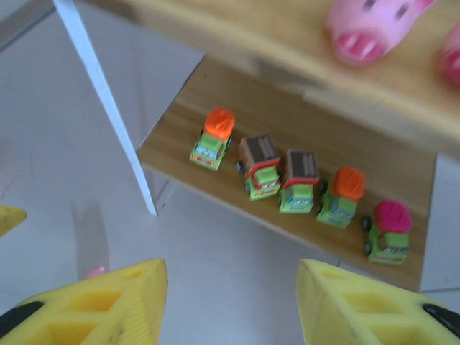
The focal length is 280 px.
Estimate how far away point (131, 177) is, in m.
0.432
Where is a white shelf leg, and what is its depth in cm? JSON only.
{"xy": [75, 21], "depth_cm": 13.1}
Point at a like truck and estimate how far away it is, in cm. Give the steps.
Position in the image: (300, 176)
Edges: (294, 213), (304, 150)
Size in pixels = sqrt((304 - 294)**2 + (213 - 150)**2) = 64 px
Real size ~ 5.8 cm
Distance = focal length * real size / size in pixels = 280 * 5.8 / 64 = 25.4 cm
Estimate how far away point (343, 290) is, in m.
0.070
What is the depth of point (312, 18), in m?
0.120
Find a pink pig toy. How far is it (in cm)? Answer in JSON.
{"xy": [366, 28], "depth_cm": 10.1}
